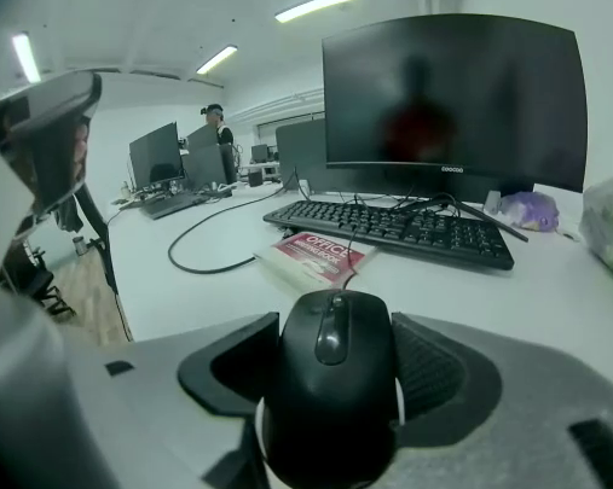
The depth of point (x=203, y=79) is 136.1 inches.
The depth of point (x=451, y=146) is 10.2 inches.
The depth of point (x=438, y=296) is 6.4 inches.
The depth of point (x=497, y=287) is 5.7 inches.
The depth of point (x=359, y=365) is 2.8 inches.
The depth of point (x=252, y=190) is 29.0 inches.
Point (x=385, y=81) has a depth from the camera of 10.9 inches.
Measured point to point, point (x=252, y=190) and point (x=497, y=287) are 31.4 inches apart.
